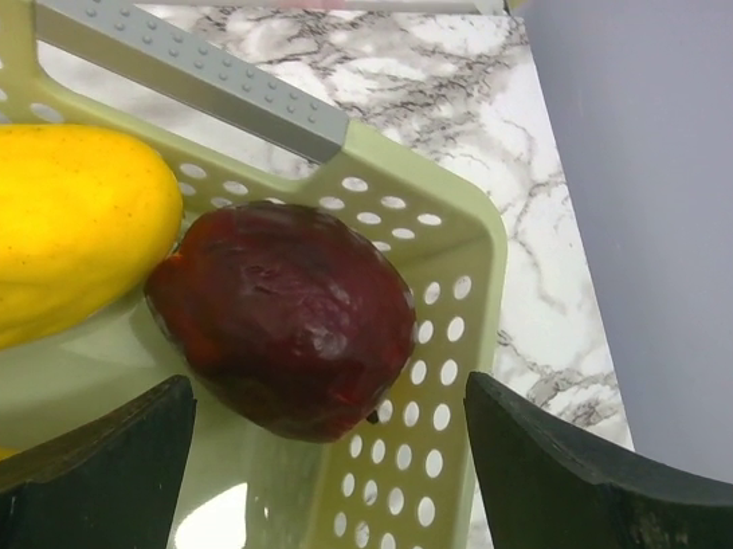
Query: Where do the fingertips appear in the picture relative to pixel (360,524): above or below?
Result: above
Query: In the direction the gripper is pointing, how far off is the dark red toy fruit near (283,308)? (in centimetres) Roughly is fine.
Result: 1
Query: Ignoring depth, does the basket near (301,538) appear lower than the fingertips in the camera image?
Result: yes
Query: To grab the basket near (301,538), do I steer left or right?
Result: left
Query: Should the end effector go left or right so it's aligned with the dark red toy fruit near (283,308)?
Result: left
